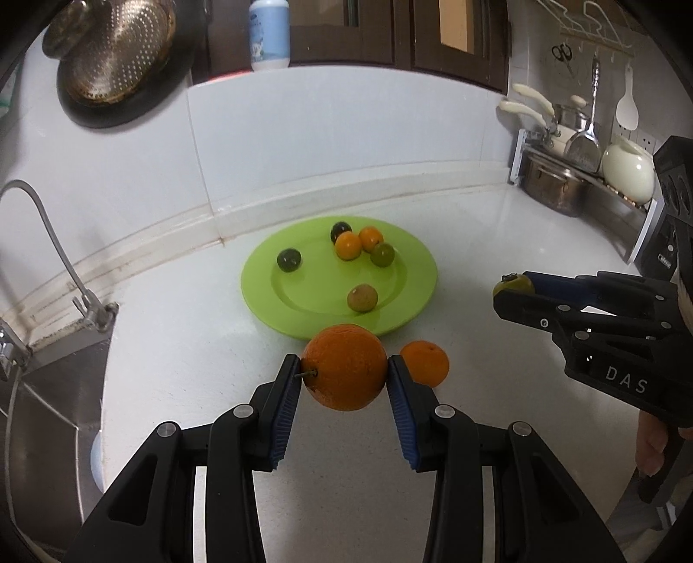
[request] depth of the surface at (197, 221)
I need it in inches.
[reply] 13.7
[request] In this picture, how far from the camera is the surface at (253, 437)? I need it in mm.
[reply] 69
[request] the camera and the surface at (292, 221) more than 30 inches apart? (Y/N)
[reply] N
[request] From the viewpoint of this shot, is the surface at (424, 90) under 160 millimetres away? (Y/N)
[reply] N
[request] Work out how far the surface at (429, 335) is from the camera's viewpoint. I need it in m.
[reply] 0.239
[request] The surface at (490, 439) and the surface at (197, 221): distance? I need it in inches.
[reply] 16.5
